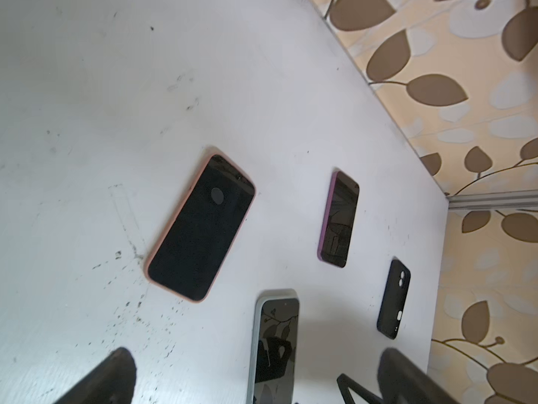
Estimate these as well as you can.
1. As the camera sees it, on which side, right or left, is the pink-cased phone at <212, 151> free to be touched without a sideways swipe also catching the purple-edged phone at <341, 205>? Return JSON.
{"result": "left"}
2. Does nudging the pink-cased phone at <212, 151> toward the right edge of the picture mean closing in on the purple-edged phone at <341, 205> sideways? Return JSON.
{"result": "yes"}
